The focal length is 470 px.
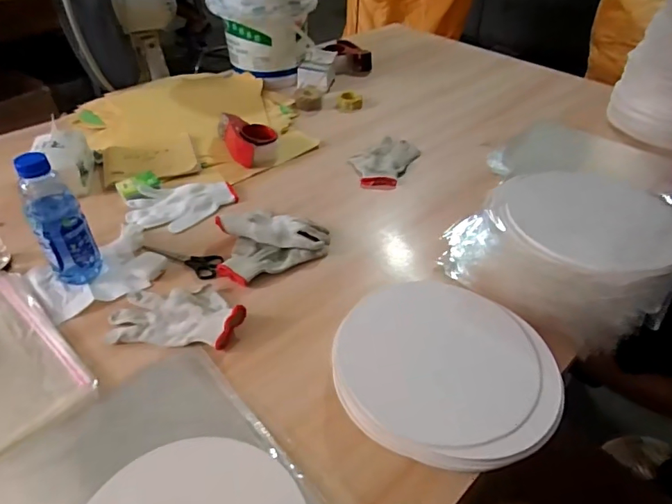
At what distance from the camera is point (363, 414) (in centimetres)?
54.8

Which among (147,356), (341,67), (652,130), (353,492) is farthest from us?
(341,67)

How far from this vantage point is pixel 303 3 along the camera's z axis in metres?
1.210

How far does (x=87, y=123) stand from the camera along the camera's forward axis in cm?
108.6

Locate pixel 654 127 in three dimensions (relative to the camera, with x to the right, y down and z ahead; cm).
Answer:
(74.8, -29.3, 111.0)

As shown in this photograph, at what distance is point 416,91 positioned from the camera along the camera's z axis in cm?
124.3

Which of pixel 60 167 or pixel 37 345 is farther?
pixel 60 167

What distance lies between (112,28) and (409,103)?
2.646 ft

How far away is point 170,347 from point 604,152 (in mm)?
1007

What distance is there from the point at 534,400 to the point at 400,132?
2.572 feet

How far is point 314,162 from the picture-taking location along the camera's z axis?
101.9 cm

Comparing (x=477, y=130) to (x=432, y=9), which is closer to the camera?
(x=477, y=130)

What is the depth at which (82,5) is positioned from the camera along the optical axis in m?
1.176

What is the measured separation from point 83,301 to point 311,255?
1.142 feet

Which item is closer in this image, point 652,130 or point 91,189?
point 91,189

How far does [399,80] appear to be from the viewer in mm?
1262

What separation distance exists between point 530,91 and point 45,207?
111.6 cm

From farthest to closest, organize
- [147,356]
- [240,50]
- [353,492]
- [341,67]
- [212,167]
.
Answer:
[341,67] → [240,50] → [212,167] → [147,356] → [353,492]

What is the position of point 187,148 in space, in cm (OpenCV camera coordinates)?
(-31.5, -21.8, 99.7)

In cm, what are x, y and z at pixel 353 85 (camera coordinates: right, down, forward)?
(4.7, -45.8, 129.5)

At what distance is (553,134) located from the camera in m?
1.109

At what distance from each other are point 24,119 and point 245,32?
1204 mm

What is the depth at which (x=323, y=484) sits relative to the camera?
0.503 metres
